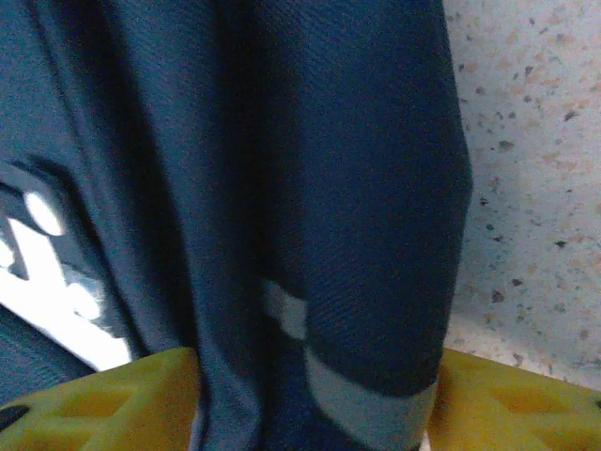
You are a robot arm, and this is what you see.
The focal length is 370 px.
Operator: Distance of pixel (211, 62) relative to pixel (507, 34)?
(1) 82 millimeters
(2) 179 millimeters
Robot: 1
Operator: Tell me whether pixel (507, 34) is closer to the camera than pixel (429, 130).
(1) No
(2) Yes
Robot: 1
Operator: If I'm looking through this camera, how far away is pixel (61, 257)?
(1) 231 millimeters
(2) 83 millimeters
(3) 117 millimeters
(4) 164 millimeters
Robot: 3
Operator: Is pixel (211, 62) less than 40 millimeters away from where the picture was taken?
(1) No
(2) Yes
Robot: 1
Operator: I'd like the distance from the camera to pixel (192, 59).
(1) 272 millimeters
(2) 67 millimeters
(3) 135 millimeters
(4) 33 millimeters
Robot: 2
